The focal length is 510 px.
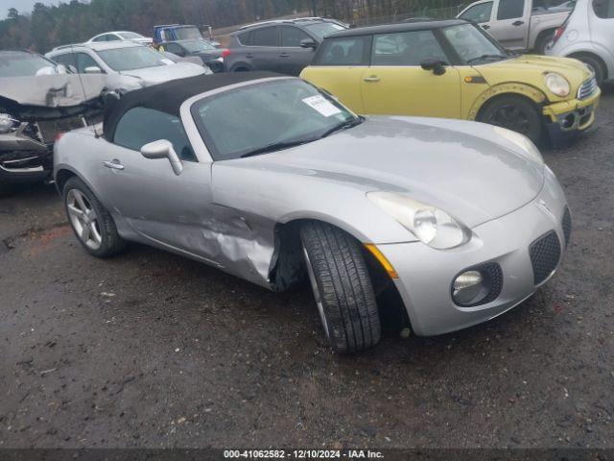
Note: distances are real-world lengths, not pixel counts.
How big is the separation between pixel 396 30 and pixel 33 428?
539cm

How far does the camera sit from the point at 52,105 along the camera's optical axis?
5.77 m

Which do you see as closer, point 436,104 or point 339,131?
point 339,131

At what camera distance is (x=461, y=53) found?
5.64 m

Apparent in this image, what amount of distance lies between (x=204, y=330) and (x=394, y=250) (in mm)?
1365

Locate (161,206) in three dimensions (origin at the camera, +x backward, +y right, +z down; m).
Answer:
(-3.38, -0.97, -0.16)

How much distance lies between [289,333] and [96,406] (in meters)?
1.07

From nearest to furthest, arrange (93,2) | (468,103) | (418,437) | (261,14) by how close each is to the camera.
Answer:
(418,437), (468,103), (261,14), (93,2)

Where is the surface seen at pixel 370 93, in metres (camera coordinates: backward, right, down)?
(-6.08, 0.76, -1.64)

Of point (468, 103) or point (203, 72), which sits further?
point (203, 72)

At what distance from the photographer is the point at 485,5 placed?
10.9 meters

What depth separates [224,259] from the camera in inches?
122

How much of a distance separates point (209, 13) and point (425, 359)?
62790 millimetres

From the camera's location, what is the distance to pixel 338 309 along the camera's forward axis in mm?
2477

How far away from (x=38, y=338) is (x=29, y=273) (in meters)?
1.23

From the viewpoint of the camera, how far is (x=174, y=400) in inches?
99.9

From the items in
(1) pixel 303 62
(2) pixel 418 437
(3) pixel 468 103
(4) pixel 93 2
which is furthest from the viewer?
(4) pixel 93 2

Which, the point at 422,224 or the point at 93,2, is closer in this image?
the point at 422,224

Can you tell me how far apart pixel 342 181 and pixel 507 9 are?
9848mm

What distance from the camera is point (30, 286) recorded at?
13.1ft

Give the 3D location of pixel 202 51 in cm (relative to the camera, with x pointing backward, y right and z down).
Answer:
(-1823, -374, -643)

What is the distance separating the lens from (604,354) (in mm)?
2439

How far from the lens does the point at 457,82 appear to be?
216 inches
